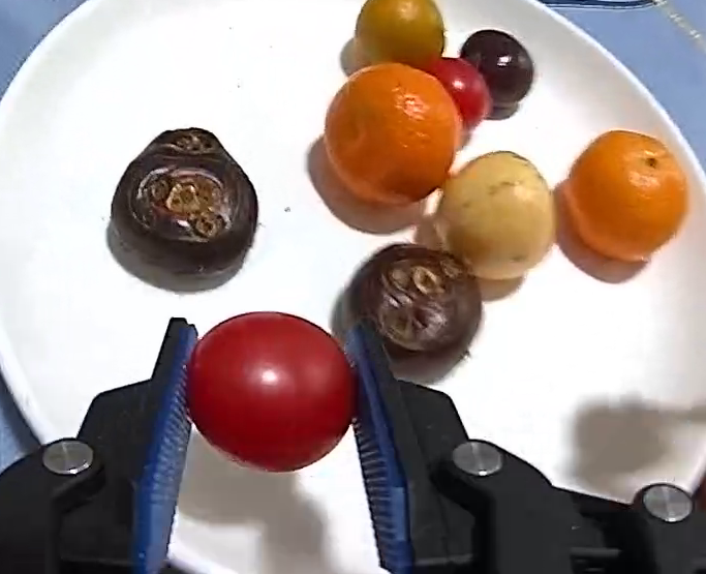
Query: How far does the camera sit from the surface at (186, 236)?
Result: I'd say 6.8 in.
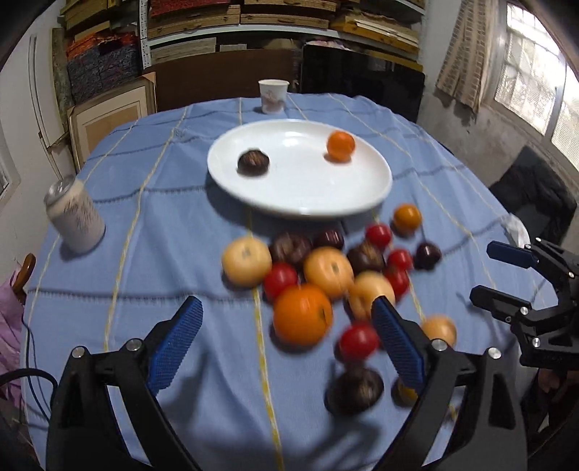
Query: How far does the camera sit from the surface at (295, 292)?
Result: I'd say 6.1 in.
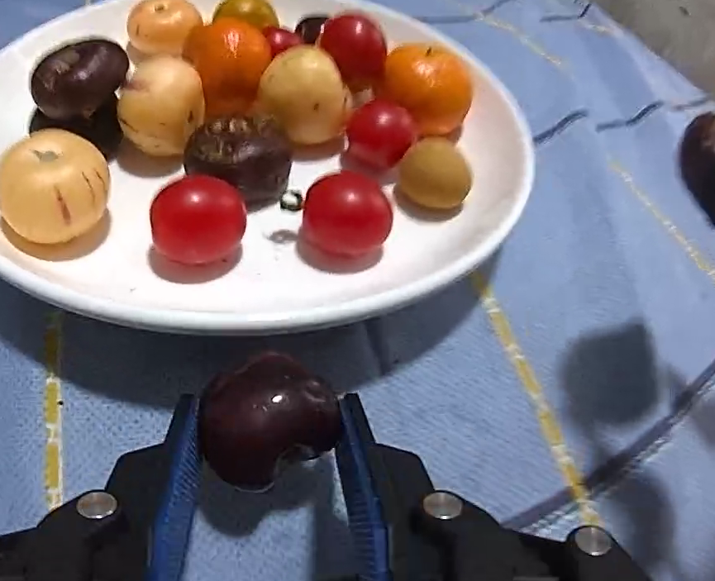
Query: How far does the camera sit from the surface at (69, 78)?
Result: I'd say 6.2 in.
